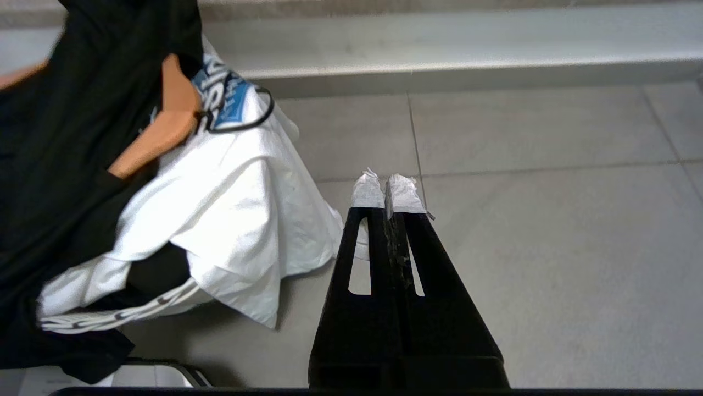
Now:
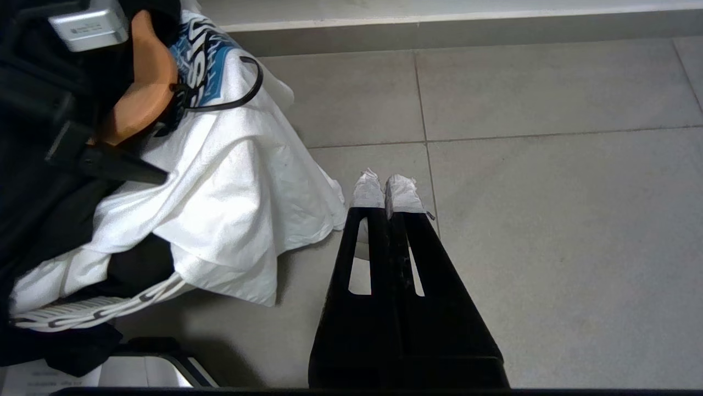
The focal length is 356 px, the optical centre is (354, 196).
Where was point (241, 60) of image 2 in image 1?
[257, 92]
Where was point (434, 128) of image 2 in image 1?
[428, 164]
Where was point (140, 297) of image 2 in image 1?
[158, 300]
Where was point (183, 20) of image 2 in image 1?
[204, 60]
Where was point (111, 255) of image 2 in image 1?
[131, 263]
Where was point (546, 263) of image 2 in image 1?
[538, 289]
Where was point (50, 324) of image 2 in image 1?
[74, 325]
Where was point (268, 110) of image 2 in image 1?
[279, 135]
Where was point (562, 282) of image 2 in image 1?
[555, 309]
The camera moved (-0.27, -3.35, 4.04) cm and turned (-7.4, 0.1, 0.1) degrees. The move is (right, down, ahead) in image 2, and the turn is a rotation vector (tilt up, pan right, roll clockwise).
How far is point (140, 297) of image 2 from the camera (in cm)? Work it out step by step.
Same point in image 1: (158, 300)
Lens distortion: small
Corrected for the turn = (158, 300) rotated by (7.4, -0.1, -0.1) degrees = (163, 252)
Disparity in y = 252 − 297 = -45 px
Pixels from centre = 252 − 196 = 56 px
Depth = (focal length × move down − pixels from centre × move ahead) ÷ disparity = (356 × (-3.35) − 56 × 4.04) ÷ (-45) = (-1192.6 − 226.24) ÷ (-45) = -1418.84 ÷ (-45) = 31.5 cm
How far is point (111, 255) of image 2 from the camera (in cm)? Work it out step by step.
Same point in image 1: (131, 263)
Lens distortion: small
Corrected for the turn = (131, 263) rotated by (7.4, -0.1, -0.1) degrees = (134, 217)
Disparity in y = 217 − 255 = -38 px
Pixels from centre = 217 − 196 = 21 px
Depth = (focal length × move down − pixels from centre × move ahead) ÷ disparity = (356 × (-3.35) − 21 × 4.04) ÷ (-38) = (-1192.6 − 84.84) ÷ (-38) = -1277.44 ÷ (-38) = 33.6 cm
